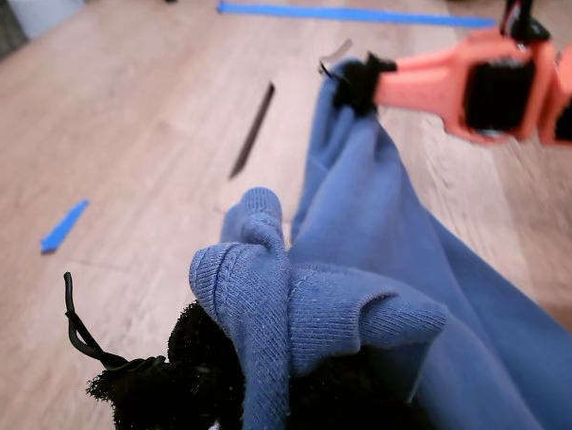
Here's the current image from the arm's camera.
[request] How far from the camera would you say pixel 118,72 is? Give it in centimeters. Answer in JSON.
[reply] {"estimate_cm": 54.2}
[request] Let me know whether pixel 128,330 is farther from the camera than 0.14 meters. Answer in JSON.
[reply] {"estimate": true}
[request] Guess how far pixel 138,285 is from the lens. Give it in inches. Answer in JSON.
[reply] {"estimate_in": 11.5}
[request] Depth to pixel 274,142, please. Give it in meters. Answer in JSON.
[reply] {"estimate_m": 0.406}
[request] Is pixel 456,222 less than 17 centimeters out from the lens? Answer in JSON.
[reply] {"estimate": false}
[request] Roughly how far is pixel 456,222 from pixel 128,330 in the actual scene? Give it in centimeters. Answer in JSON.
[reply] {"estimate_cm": 30.9}
